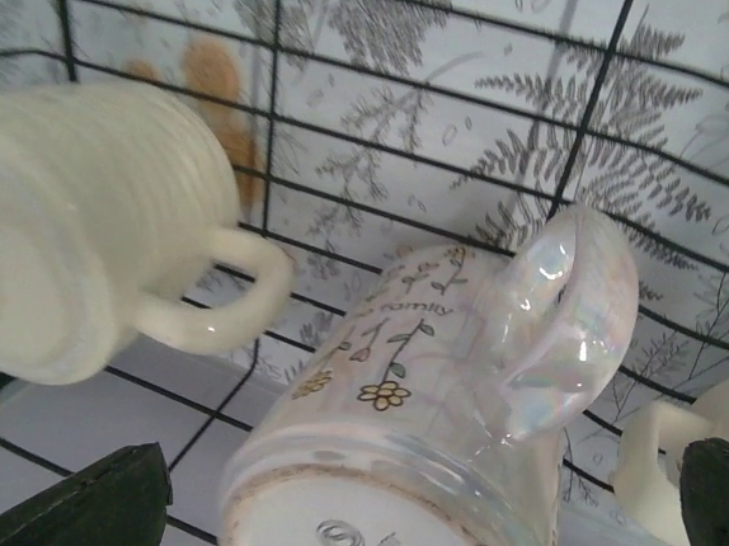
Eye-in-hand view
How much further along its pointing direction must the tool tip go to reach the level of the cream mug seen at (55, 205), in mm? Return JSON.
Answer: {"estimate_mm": 79}
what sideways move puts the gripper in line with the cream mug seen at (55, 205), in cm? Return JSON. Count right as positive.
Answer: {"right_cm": -10.7}
